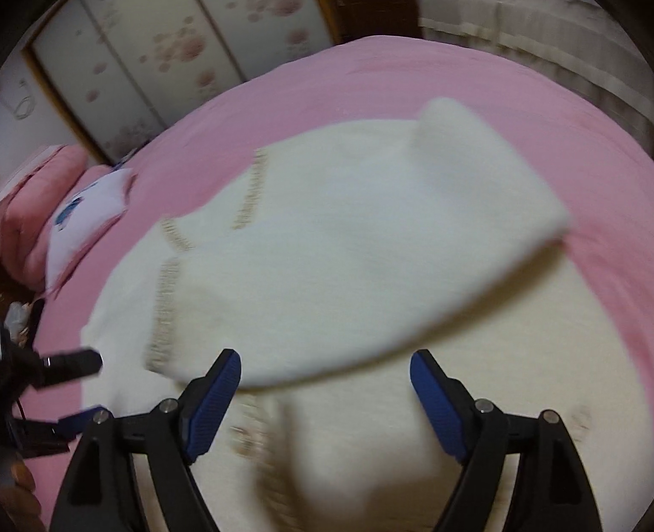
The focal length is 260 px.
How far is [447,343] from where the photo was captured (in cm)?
14.4

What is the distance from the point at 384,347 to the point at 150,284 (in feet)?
0.92

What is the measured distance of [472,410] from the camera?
0.224 feet

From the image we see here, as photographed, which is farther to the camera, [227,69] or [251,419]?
[227,69]

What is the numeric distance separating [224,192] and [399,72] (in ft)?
1.53

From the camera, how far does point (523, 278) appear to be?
14.6cm

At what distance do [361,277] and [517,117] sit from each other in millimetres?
344

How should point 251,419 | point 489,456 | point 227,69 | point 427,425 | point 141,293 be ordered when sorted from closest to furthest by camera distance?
1. point 489,456
2. point 427,425
3. point 251,419
4. point 141,293
5. point 227,69

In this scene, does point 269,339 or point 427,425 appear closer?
point 427,425

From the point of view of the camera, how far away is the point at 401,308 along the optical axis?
14.7 cm

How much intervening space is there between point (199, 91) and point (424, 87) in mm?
1753

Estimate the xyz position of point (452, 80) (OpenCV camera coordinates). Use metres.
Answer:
(0.241, -0.362, 0.366)

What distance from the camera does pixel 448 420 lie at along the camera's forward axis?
7.3 cm

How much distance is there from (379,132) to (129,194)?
769 millimetres

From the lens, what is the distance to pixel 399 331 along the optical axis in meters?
0.14

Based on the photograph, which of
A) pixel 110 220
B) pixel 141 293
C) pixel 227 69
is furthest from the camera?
pixel 227 69

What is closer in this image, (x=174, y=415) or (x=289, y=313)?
(x=174, y=415)

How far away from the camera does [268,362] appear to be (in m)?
0.15

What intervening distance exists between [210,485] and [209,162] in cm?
51.2

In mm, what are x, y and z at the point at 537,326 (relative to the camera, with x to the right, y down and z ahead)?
(138, 37, 127)

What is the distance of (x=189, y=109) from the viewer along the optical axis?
1473 millimetres

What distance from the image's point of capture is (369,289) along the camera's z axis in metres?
0.16

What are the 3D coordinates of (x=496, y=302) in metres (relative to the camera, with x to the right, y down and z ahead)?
(0.112, 0.023, 0.146)
